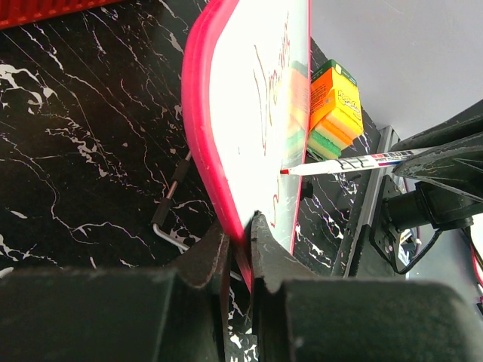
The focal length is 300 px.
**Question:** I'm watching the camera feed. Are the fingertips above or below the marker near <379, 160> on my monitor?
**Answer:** below

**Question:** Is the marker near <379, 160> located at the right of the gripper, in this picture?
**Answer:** yes

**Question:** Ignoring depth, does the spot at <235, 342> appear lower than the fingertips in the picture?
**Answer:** yes

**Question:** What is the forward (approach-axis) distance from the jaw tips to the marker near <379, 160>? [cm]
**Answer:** 6.9 centimetres

